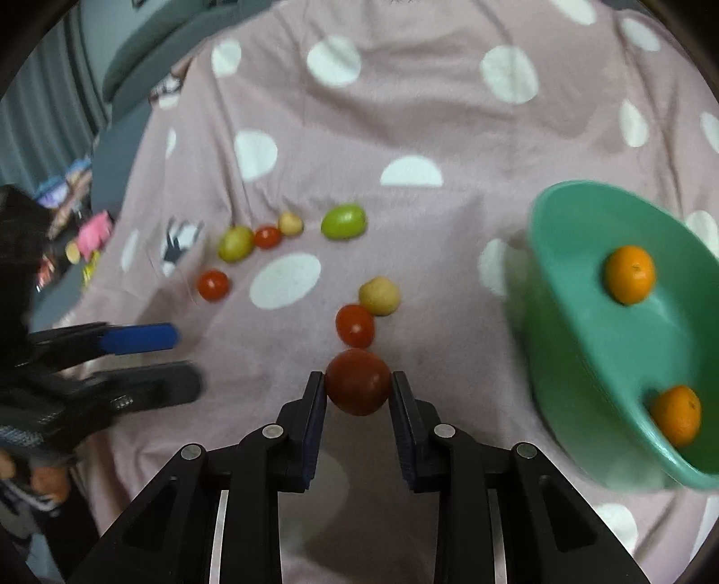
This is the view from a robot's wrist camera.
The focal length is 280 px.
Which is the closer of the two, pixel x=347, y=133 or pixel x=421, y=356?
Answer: pixel x=421, y=356
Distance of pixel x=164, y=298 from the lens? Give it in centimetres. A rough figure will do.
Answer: roughly 22 centimeters
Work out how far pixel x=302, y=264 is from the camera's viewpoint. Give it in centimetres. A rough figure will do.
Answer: roughly 25 centimeters
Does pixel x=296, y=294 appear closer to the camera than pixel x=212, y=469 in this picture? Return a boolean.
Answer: false
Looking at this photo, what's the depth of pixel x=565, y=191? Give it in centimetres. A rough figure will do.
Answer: roughly 13 centimeters
